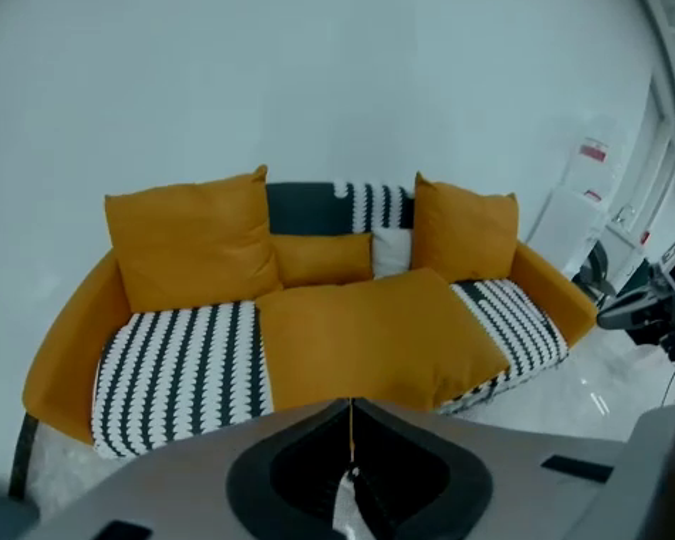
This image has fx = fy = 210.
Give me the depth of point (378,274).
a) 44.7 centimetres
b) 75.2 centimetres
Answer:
b)
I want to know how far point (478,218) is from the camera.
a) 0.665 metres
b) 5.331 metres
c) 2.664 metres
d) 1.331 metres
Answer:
a)
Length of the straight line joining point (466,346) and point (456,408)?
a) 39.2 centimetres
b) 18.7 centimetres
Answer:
b)
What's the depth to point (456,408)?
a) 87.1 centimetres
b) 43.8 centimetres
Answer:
b)
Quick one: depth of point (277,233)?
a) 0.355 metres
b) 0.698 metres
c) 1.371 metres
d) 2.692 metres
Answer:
b)
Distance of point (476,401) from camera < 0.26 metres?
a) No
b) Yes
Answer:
a)
